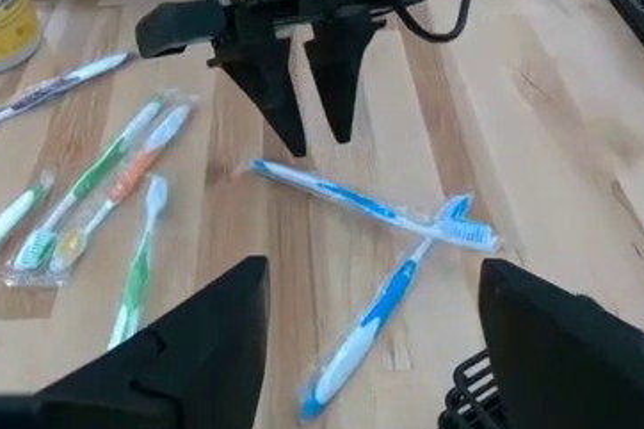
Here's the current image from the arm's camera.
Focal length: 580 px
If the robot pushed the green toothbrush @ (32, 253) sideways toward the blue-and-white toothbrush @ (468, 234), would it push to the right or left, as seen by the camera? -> right
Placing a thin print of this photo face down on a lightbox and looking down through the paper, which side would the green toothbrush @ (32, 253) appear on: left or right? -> right
